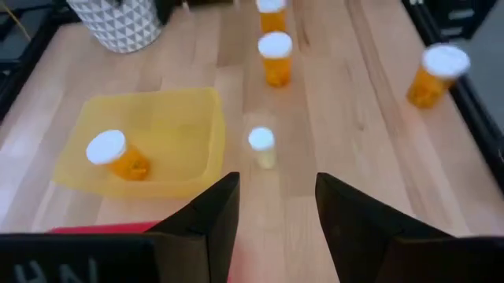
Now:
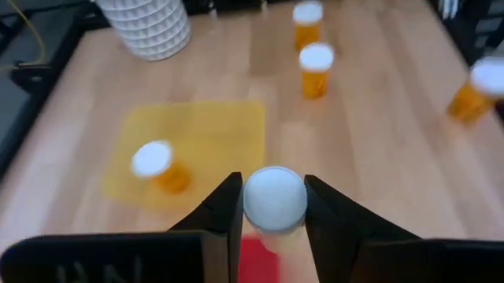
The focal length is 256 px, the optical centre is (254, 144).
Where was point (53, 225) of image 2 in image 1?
[15, 216]
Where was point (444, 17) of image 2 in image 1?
[412, 3]
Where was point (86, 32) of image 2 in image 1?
[60, 26]
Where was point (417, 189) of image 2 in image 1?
[372, 174]
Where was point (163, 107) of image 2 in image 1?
[121, 96]
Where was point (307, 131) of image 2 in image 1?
[268, 119]
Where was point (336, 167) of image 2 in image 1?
[294, 153]
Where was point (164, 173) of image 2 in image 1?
[119, 160]
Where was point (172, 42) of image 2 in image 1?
[142, 34]
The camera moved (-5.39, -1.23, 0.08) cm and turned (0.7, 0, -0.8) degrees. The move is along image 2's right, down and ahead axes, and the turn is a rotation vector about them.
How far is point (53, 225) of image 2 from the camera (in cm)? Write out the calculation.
Match in image 1: (15, 216)
Lens distortion: small
Corrected for the turn = (15, 216) rotated by (-0.7, 0, 0.8) degrees = (13, 216)
Disparity in x = 13 - 53 = -40 px
Pixels from centre = 13 - 254 = -241 px
Depth = (focal length · move right - pixels from centre · move ahead) / disparity = (256 · (-5.39) - (-241) · 0.08) / (-40) = (-1379.84 - (-19.28)) / (-40) = -1360.56 / (-40) = 34.0 cm
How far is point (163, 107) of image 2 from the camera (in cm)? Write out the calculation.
Match in image 1: (121, 96)
Lens distortion: small
Corrected for the turn = (121, 96) rotated by (-0.7, 0, 0.8) degrees = (122, 97)
Disparity in x = 122 - 163 = -41 px
Pixels from centre = 122 - 254 = -132 px
Depth = (focal length · move right - pixels from centre · move ahead) / disparity = (256 · (-5.39) - (-132) · 0.08) / (-41) = (-1379.84 - (-10.56)) / (-41) = -1369.28 / (-41) = 33.4 cm
